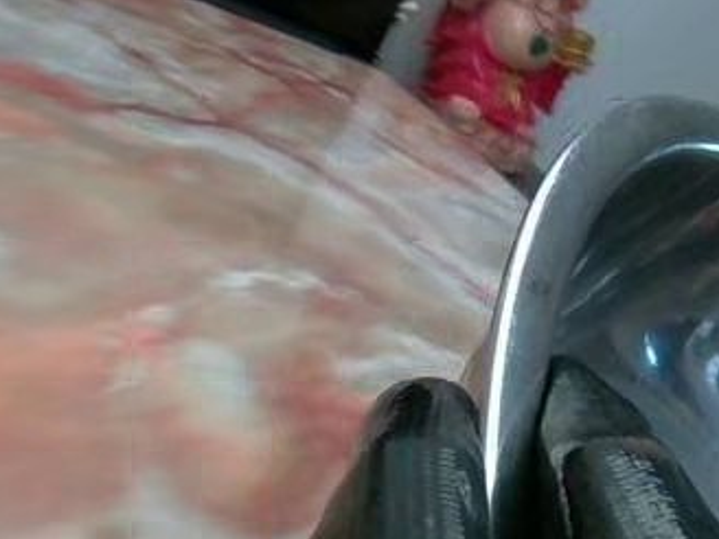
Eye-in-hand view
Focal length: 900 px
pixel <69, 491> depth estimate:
0.224m
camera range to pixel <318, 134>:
0.644m
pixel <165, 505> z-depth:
0.234m
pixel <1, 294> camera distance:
0.288m
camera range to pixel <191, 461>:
0.255m
